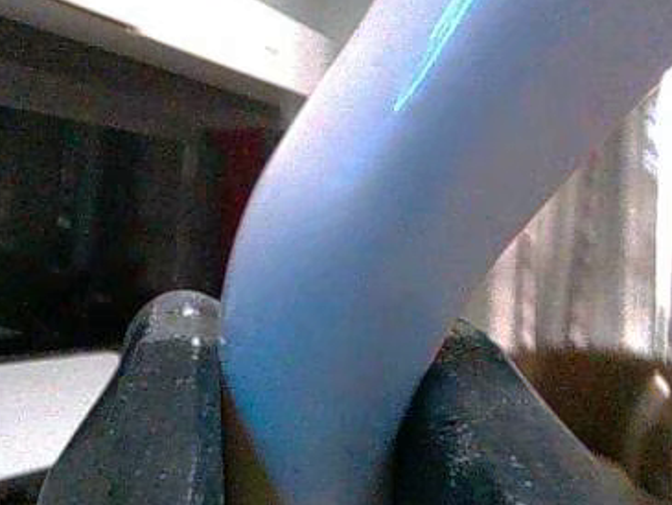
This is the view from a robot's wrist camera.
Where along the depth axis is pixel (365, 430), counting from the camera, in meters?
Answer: about 0.071 m
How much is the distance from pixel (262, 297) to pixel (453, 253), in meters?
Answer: about 0.017 m
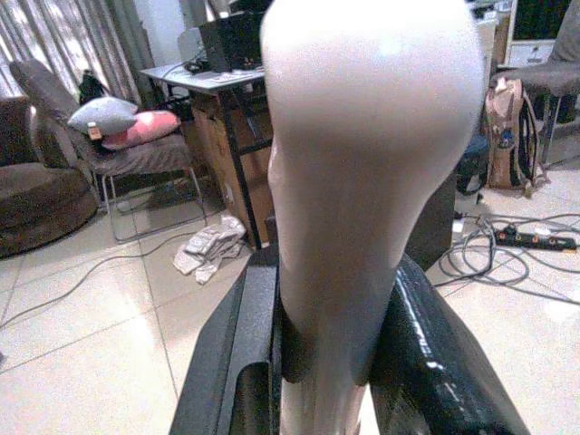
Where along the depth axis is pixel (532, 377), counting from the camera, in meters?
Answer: about 0.821 m
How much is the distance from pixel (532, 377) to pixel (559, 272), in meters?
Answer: about 0.396 m
